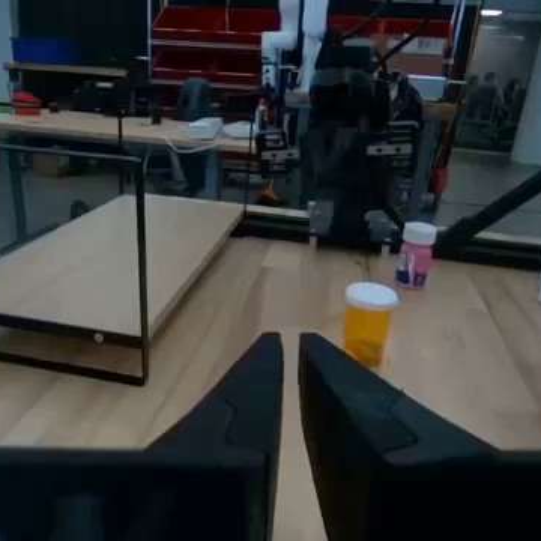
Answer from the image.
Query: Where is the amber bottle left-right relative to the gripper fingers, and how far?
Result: 9cm right
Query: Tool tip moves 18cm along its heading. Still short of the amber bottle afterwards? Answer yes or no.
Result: yes
